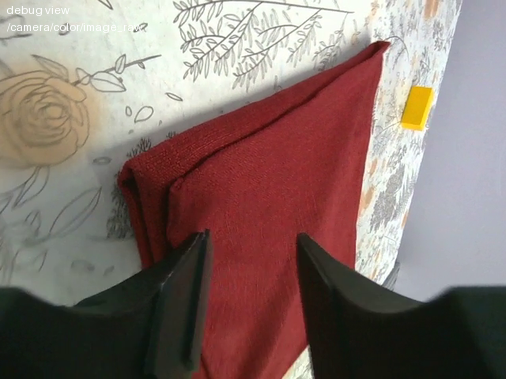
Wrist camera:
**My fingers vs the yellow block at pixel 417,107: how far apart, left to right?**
I'd say 21 cm to the right.

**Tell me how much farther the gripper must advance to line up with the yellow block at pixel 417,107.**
Something like 28 cm.

